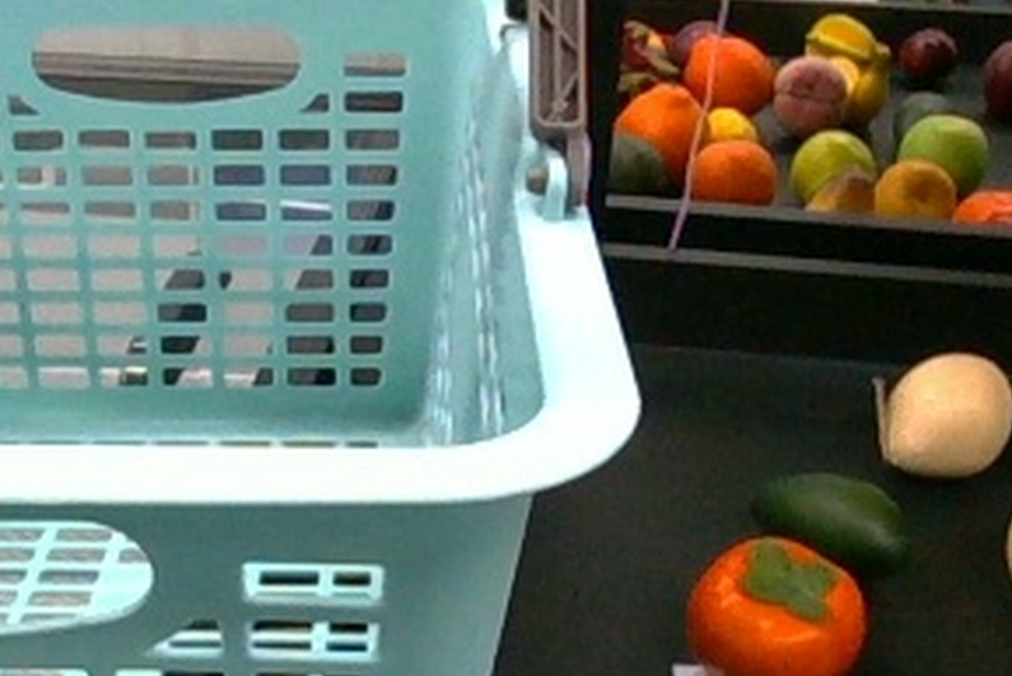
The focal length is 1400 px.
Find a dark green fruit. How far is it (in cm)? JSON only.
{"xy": [842, 516], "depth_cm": 76.4}
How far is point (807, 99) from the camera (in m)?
1.407
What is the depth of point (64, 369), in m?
0.585
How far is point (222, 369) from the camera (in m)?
0.591
